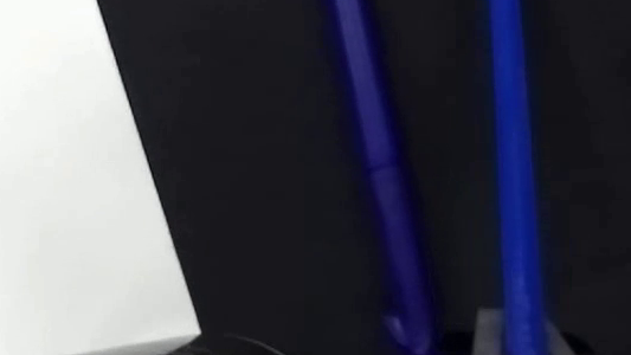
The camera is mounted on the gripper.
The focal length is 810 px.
Estimate depth: pixel (x=581, y=284).
[A] 212 mm
[B] 459 mm
[C] 98 mm
A
Is pixel (x=242, y=352) more remote from the camera than pixel (x=89, y=69)?
[A] No
[B] Yes
A
How far apart are pixel (x=82, y=211) and pixel (x=89, y=69) in real space, point to point?
[A] 20 mm
[B] 44 mm
B
Which one is deeper in the image, pixel (x=82, y=211) or pixel (x=615, y=130)?
[A] pixel (x=82, y=211)
[B] pixel (x=615, y=130)
A
Is pixel (x=438, y=89) less than 170 mm from the camera?
[A] Yes
[B] No
B
How far is pixel (x=271, y=105) from where the picture was taken?
[A] 117 mm
[B] 57 mm
[C] 239 mm
[D] 28 mm
C
Quick check: how far is pixel (x=581, y=284) from pixel (x=271, y=105)?
[A] 101 mm
[B] 167 mm
A
I'd like to know the distance between pixel (x=438, y=89) and pixel (x=242, y=352).
[A] 90 mm
[B] 46 mm
[C] 178 mm
A
